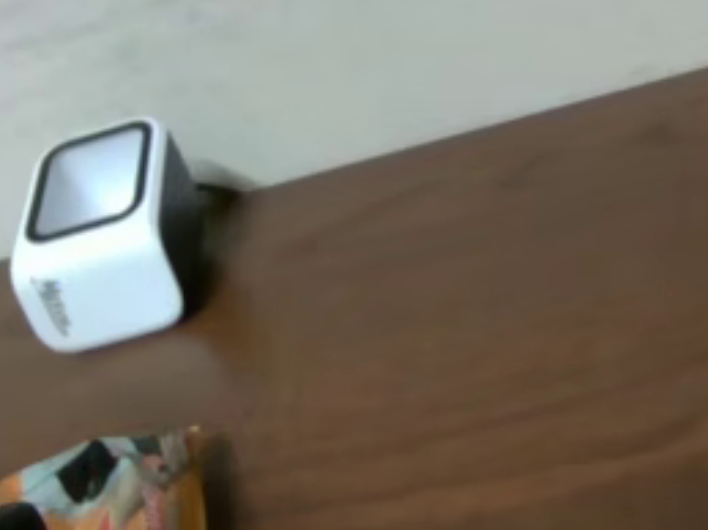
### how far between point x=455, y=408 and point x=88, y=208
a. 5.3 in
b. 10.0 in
b

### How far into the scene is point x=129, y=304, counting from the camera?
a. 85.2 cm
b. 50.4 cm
b

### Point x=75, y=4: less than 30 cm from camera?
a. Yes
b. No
b

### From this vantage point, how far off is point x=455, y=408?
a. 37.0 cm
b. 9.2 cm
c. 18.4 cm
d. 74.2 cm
a

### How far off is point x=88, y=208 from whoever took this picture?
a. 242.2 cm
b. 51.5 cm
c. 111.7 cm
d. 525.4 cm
b

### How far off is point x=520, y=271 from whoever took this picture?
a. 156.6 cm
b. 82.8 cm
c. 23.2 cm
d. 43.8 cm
d

